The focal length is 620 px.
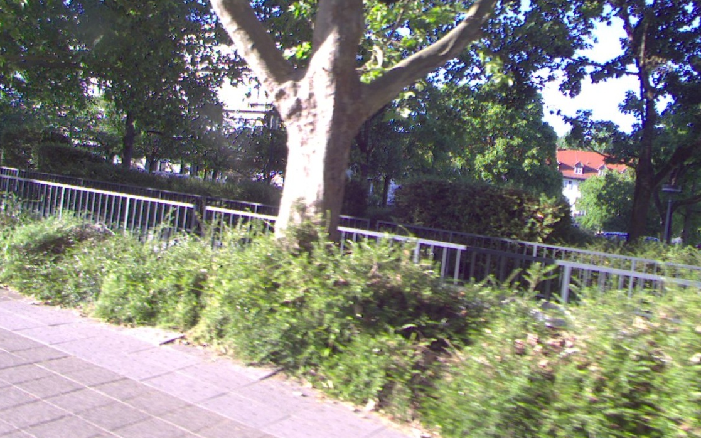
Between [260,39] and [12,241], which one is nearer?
[260,39]

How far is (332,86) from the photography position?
213 inches

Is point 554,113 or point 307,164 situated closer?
point 307,164

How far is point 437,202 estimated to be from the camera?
11.9m

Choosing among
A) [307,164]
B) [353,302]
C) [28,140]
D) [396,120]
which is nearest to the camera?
[353,302]

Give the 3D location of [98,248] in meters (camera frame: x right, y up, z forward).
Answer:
(-2.59, -0.29, 6.42)

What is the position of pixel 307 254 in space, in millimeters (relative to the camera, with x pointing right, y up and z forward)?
(-366, -291, 5322)

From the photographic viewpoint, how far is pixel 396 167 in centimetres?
3262

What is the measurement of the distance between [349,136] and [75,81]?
27.3 meters

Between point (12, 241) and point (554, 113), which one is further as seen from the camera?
point (554, 113)

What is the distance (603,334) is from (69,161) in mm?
17971

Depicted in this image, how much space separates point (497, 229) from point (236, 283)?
7.01m

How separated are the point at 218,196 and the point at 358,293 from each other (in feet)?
35.3

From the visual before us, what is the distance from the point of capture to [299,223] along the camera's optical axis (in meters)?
5.42

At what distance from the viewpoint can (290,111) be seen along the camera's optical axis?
5.47m

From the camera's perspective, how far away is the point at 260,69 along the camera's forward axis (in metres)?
5.53

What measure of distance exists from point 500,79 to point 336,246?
3.17m

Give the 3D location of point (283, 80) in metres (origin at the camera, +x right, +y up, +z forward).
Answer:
(-0.60, 1.20, 5.54)

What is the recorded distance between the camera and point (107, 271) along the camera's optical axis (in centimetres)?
577

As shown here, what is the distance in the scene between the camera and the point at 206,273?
5.33 m

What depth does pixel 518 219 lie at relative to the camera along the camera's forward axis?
10.9m

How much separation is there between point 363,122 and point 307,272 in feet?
4.85

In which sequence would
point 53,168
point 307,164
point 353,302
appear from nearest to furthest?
point 353,302 → point 307,164 → point 53,168
